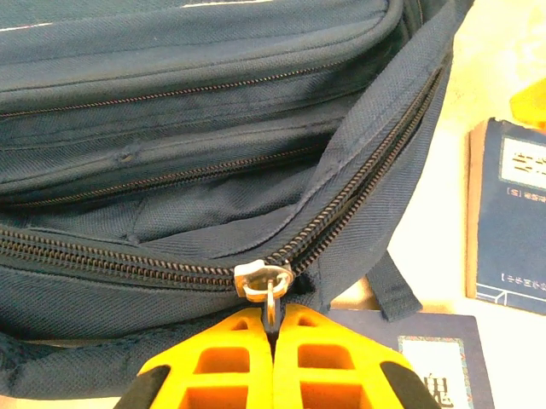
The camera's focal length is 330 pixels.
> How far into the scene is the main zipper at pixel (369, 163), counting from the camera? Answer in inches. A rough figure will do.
about 4 in
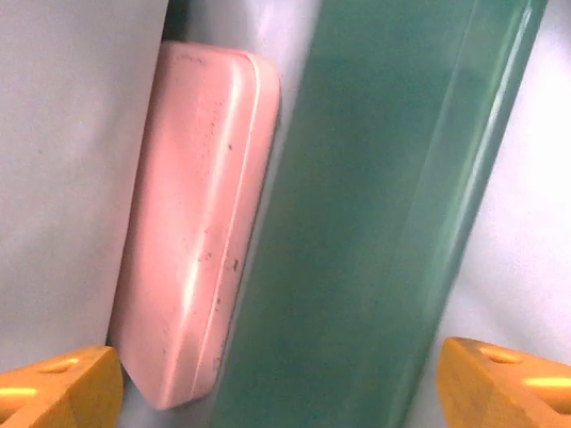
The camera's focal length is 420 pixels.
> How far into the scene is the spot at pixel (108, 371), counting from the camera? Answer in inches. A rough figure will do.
about 3 in
